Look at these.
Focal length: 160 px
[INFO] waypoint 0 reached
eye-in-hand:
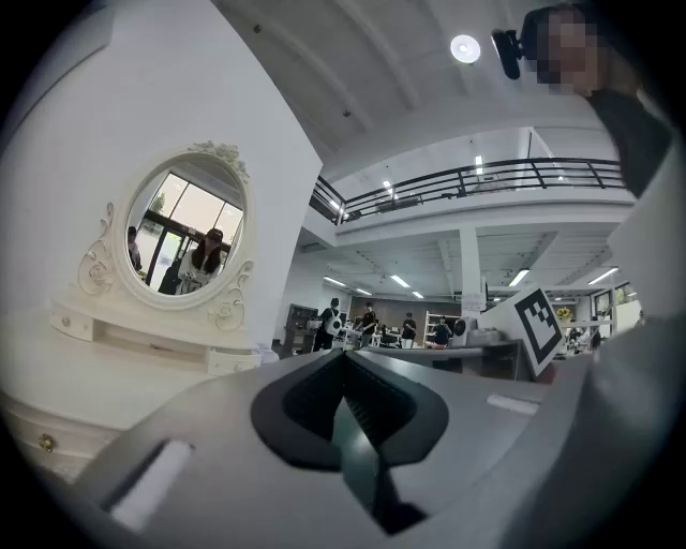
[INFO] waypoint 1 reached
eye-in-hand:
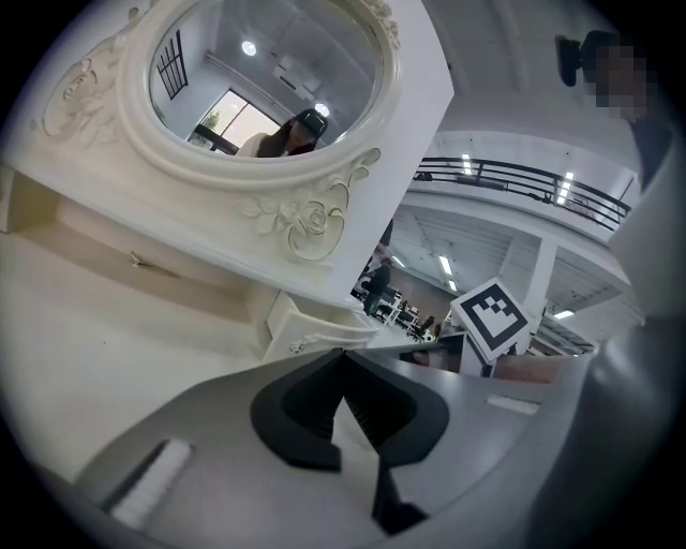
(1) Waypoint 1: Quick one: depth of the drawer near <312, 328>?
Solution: Roughly 0.17 m.
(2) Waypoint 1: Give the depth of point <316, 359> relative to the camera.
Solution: 0.09 m, roughly.
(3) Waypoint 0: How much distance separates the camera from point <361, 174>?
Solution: Roughly 4.33 m.
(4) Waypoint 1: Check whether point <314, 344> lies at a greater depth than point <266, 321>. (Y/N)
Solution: N
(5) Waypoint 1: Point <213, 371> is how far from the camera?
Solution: Around 0.12 m.
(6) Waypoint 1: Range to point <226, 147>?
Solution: Approximately 0.19 m.
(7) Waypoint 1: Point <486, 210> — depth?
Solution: About 1.81 m.
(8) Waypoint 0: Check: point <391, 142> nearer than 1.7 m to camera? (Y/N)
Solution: N
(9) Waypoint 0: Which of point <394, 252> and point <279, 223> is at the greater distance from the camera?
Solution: Point <394, 252>.
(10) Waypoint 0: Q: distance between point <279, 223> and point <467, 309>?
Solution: The distance is about 2.16 m.
